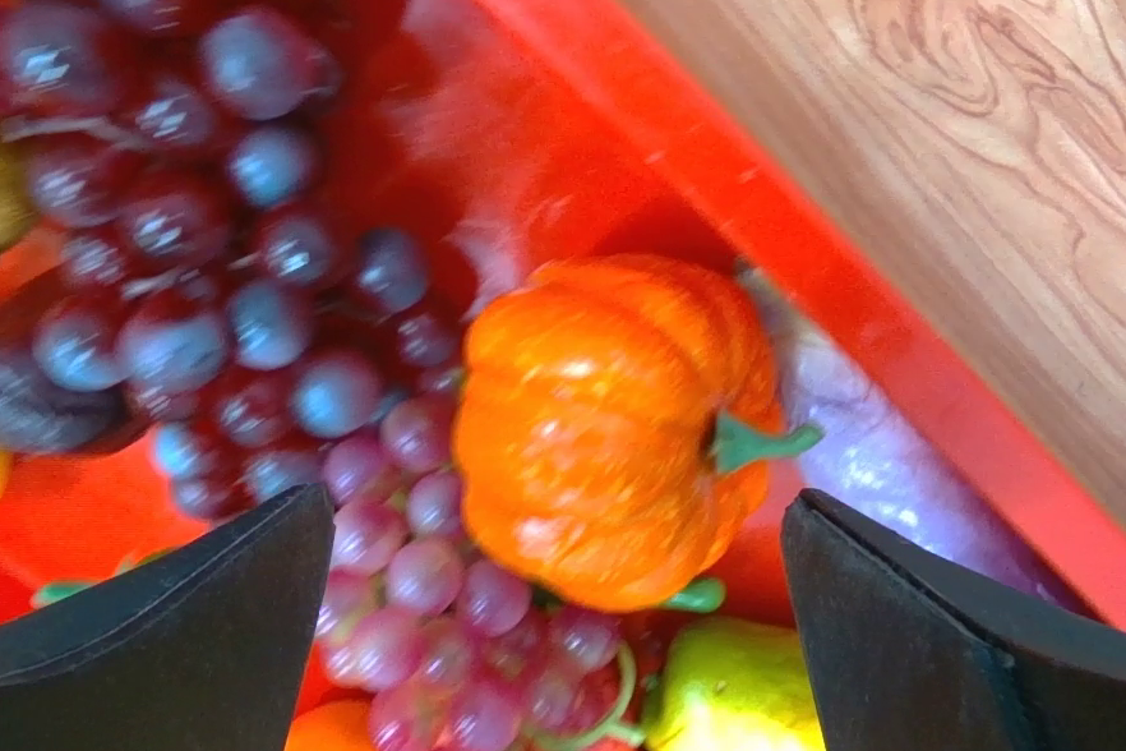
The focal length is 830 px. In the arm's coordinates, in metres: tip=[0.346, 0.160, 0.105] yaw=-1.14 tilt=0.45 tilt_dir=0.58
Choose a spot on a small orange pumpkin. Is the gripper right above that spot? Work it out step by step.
Small orange pumpkin: at (601, 422)
Spot straight below the gripper: (554, 476)
Gap right in the image ≈ 0.009 m
Gap up in the image ≈ 0.009 m
Image right, in the arm's axes = (cos(yaw), sin(yaw)) = (cos(-1.14), sin(-1.14)) = (0.418, -0.909)
Image up, in the arm's axes = (-sin(yaw), cos(yaw)) = (0.909, 0.418)
Move = gap right * image right + gap up * image up = 0.009 * (0.418, -0.909) + 0.009 * (0.909, 0.418) = (0.012, -0.004) m
Target = tip + move = (0.346, 0.160) + (0.012, -0.004) = (0.358, 0.156) m
Distance to move = sqrt(0.012^2 + (-0.004)^2) = 0.013 m
Lined up (within 0.02 m)? 0.013 < 0.02, so yes
